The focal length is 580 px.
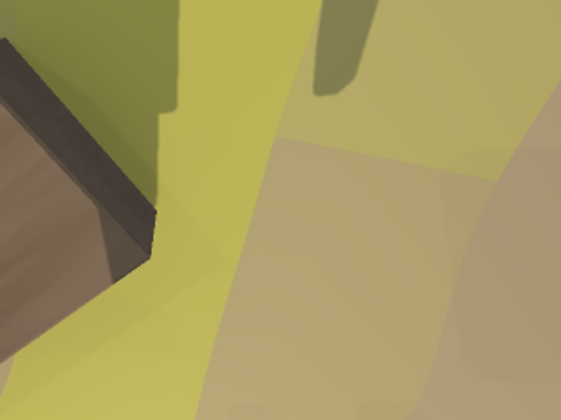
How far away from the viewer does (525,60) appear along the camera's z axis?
11.4 centimetres

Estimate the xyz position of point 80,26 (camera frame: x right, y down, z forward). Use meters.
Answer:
(-0.034, -0.031, 0.100)

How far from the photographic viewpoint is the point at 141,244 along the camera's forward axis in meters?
0.096

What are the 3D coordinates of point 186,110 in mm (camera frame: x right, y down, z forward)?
(-17, -18, 108)

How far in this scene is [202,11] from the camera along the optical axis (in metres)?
0.102

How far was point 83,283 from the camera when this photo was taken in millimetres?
95

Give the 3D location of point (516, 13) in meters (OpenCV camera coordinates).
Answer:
(0.041, -0.034, 0.110)

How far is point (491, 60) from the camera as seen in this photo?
0.370 feet

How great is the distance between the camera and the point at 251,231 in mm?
120

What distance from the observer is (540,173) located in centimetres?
12.3

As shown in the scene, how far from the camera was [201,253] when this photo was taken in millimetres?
120

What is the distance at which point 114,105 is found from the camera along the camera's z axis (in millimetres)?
106
